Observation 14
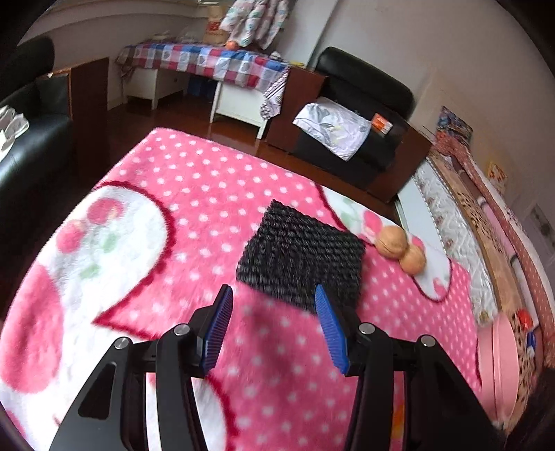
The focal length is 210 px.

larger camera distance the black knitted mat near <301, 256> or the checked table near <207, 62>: The checked table.
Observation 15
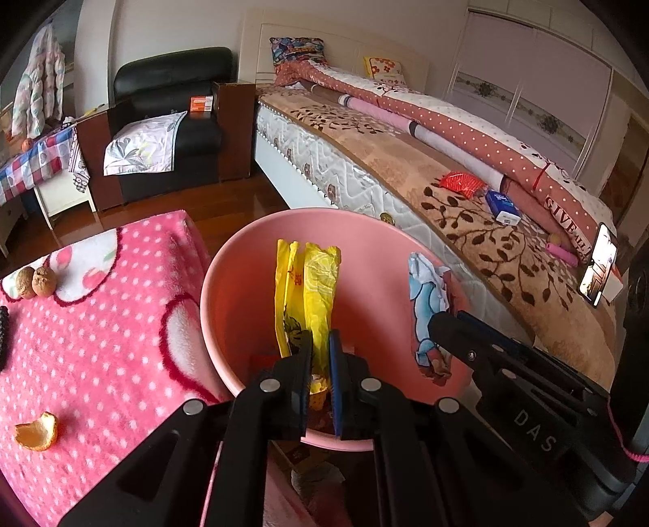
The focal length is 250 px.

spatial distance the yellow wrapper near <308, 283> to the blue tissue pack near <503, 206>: 17 inches.
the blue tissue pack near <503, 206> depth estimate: 14 inches.
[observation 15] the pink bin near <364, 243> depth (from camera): 11 inches.
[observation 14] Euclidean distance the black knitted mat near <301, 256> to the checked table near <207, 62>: 53 inches.
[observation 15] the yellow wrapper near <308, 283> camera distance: 5 inches.
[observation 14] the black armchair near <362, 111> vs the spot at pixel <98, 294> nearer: The spot at pixel <98, 294>.
